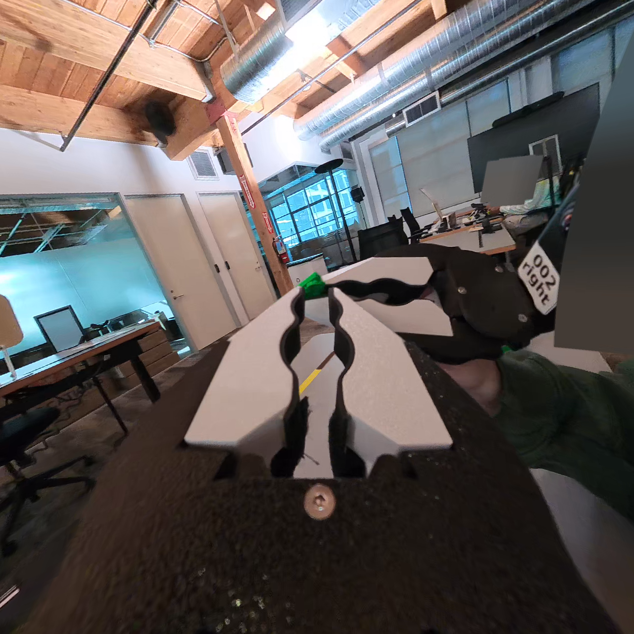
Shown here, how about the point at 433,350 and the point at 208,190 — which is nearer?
the point at 433,350

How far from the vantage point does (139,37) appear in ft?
8.60

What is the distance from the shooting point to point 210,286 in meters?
4.54

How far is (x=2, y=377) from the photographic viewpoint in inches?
53.63

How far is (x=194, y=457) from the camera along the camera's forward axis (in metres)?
0.06

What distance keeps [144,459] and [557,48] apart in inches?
281.31

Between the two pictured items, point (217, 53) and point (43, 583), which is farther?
point (217, 53)

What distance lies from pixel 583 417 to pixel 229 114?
4453 mm

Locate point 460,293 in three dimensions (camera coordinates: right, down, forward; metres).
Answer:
(0.096, -0.016, 0.178)

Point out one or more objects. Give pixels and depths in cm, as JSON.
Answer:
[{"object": "desk", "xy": [317, 350], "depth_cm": 91.4}]

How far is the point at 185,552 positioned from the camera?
4.3cm

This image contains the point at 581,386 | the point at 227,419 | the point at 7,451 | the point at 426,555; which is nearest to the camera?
the point at 426,555

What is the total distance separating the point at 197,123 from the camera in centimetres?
363.3

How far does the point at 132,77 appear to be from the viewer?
2.60m

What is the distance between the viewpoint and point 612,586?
0.22m

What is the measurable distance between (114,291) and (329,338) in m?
3.64

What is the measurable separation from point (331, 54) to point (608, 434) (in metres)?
4.72

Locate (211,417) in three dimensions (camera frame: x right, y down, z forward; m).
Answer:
(-0.027, 0.026, 0.069)
